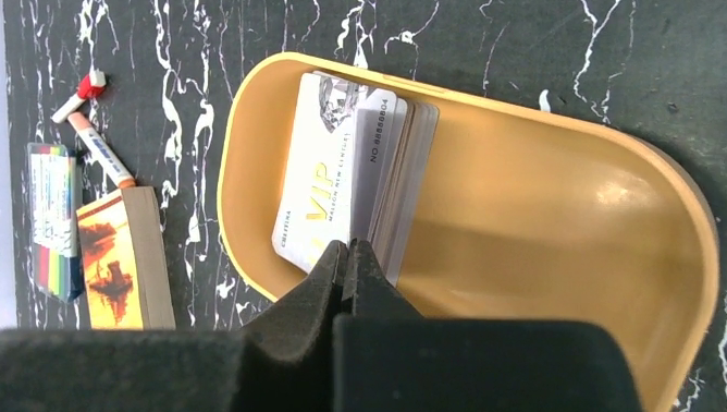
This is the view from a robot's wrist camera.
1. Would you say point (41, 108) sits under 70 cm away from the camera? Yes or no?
Yes
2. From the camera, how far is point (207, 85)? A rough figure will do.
30 cm
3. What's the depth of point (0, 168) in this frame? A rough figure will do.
62 cm
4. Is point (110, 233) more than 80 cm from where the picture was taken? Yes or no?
No
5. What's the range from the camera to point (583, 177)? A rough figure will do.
16 cm
